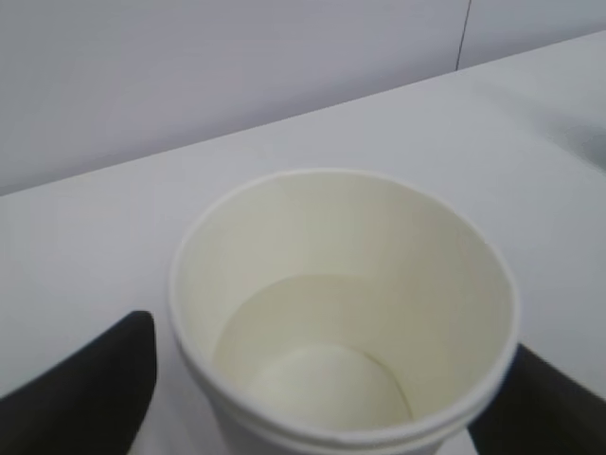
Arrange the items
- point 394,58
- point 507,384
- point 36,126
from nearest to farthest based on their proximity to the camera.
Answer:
1. point 507,384
2. point 36,126
3. point 394,58

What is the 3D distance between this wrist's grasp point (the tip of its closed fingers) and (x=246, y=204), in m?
0.04

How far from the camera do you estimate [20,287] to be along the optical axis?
20.6cm

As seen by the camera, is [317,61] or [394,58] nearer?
[317,61]

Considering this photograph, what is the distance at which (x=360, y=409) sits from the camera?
0.16 metres

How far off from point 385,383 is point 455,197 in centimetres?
13.7

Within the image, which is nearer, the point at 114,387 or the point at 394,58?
the point at 114,387

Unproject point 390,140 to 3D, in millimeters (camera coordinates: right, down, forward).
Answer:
(61, -49, 323)

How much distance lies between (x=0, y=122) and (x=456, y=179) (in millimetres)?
258

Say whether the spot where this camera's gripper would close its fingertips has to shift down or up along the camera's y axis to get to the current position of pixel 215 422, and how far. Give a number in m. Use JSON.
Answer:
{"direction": "down", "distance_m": 0.035}

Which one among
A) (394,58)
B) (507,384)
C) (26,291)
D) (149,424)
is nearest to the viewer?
(507,384)

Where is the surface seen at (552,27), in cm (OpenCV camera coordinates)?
(27.3, -20.1, 51.4)

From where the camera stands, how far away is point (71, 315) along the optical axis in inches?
7.62

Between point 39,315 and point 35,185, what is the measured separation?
115 mm

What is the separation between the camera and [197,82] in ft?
1.00

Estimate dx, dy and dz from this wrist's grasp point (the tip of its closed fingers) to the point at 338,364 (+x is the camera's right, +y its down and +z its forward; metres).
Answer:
(0.010, 0.020, 0.050)

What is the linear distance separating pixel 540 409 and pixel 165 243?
18.6cm

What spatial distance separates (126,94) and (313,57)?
141 mm

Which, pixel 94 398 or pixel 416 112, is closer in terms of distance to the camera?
pixel 94 398

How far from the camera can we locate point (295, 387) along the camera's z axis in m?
0.16

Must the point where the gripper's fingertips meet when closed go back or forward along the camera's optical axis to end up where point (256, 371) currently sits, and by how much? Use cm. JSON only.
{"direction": "forward", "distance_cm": 4.3}

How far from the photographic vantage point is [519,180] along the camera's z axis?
28.5cm

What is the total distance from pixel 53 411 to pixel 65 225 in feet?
0.61

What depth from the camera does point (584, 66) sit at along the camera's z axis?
0.45 m

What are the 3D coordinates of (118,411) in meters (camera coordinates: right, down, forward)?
(-0.038, 0.042, 0.098)

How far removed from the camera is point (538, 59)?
0.47 meters

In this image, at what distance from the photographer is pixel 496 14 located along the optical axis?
448 millimetres
